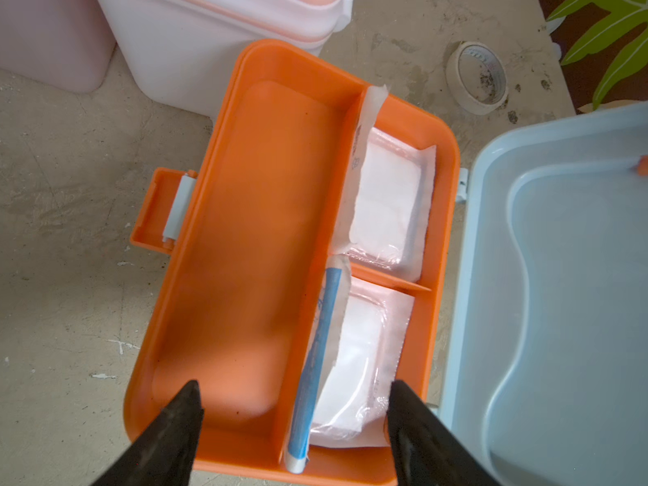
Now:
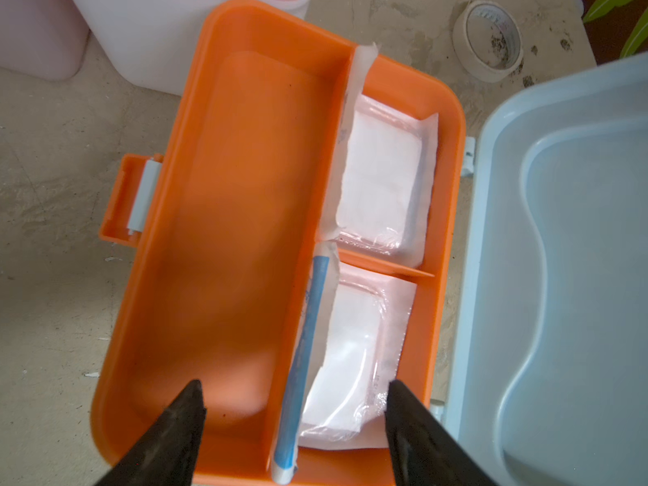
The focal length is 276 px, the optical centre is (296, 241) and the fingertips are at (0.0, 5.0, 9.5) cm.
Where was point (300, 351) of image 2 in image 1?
[314, 353]
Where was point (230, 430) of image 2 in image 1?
[242, 427]
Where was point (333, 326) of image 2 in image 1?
[343, 331]
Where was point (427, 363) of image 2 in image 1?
[423, 369]
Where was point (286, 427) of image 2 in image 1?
[300, 420]
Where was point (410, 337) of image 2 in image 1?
[407, 345]
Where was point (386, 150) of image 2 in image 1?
[390, 175]
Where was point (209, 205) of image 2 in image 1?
[233, 217]
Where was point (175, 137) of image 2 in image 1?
[209, 155]
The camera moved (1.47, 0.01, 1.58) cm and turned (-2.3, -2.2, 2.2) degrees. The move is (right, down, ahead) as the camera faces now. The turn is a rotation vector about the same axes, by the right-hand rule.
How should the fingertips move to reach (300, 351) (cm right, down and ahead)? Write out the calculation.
Same point in image 1: (314, 353)
Lens distortion: small
With the camera's turn undone = (314, 353) rotated by (2.3, 2.2, -2.2) degrees = (328, 340)
Shift in x = 328 - 300 = 28 px
Pixels from centre = 328 - 296 = 32 px
Depth = (focal length * move right - pixels from centre * move ahead) / shift = (276 * 1.47 - 32 * 1.58) / 28 = (405.72 - 50.56) / 28 = 355.16 / 28 = 12.7 cm
Right of the camera: about 0.2 cm
Down from the camera: about 4.8 cm
Offset = (right, down, depth) - fingertips = (0.2, 4.8, 12.7) - (0.0, 5.0, 9.5) = (0.2, -0.2, 3.2) cm
If I closed now, would that point be between the fingertips? no
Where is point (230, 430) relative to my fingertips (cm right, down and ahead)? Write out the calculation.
Same point in image 1: (242, 427)
Lens distortion: small
With the camera's turn undone = (242, 427) rotated by (2.3, 2.2, -2.2) degrees = (261, 412)
Shift in x = 261 - 230 = 31 px
Pixels from centre = 261 - 296 = -35 px
Depth = (focal length * move right - pixels from centre * move ahead) / shift = (276 * 1.47 - (-35) * 1.58) / 31 = (405.72 - (-55.3)) / 31 = 461.02 / 31 = 14.9 cm
Right of the camera: about -3.5 cm
Down from the camera: about 9.6 cm
Offset = (right, down, depth) - fingertips = (-3.5, 9.6, 14.9) - (0.0, 5.0, 9.5) = (-3.5, 4.6, 5.4) cm
If I closed now, would that point be between the fingertips? no
